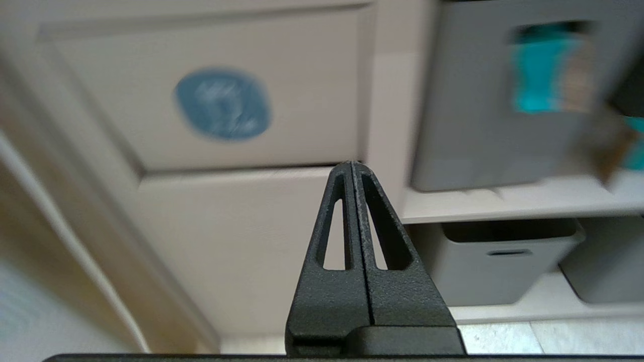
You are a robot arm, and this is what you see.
Operator: what depth is point 91,289 at
(in mm) No need to be exact. Don't use digits.
Robot: Five hundred eight millimetres
Operator: Compute the depth of point 593,29 in camera coordinates. (in mm) No need to be exact. Don't use digits.
Robot: Three hundred sixty-three millimetres
Operator: Less than 520 millimetres from the camera: is that where point 368,40 is? Write 1 for yes and 0 for no.
Robot: 1
Operator: Range to point 500,272? (in mm) No need to be exact. Don't use digits.
Robot: Six hundred eighty-one millimetres
Operator: Does point 158,304 appear closer to the camera than point 419,98 in this picture? Write 1 for yes and 0 for no.
Robot: 0
Operator: Can you measure point 158,304 to point 500,272? (in mm) No need to be exact. Don't use digits.
Robot: Six hundred seventy-two millimetres
